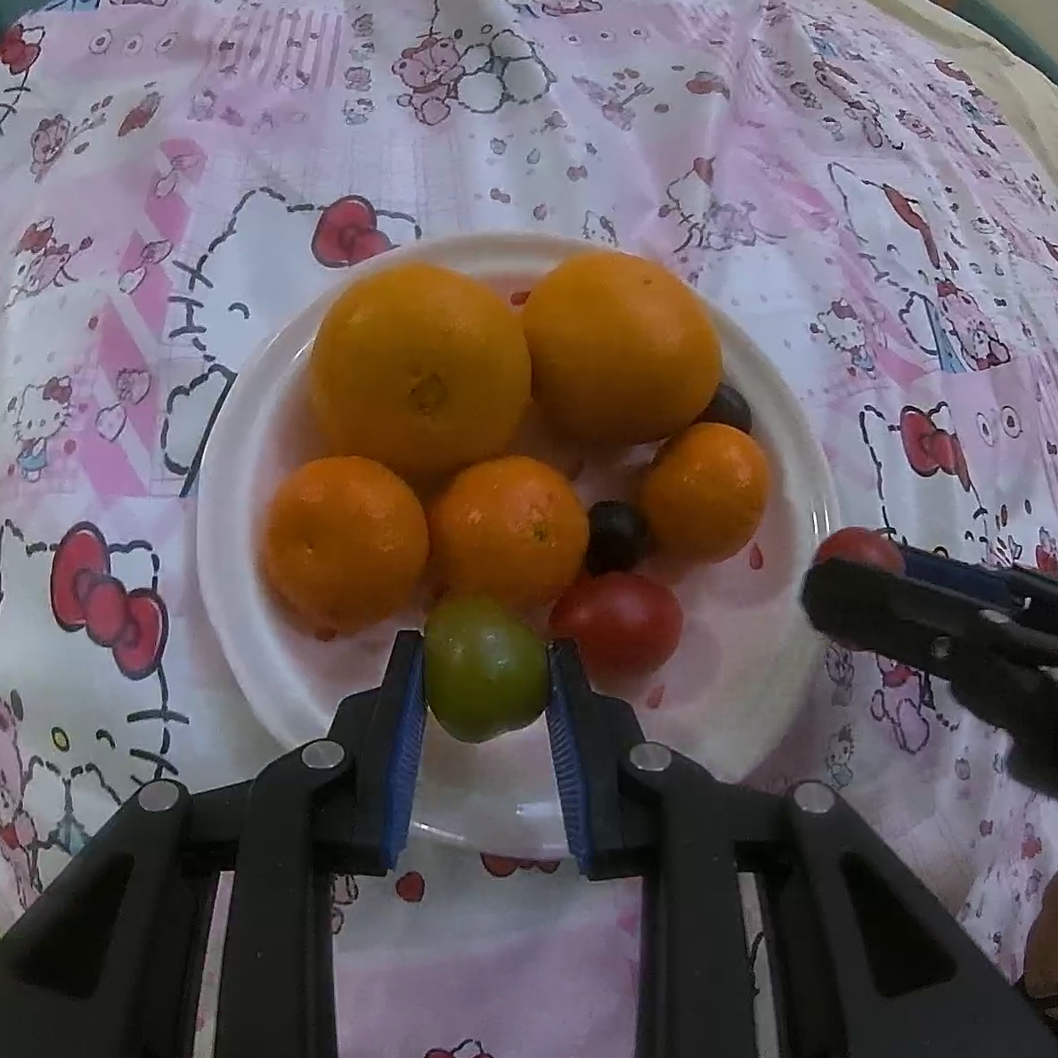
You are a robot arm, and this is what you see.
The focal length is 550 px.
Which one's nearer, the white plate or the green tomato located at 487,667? Closer: the green tomato
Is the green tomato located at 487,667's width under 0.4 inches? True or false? false
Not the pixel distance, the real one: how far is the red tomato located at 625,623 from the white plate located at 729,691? I'd say 1.7 inches.
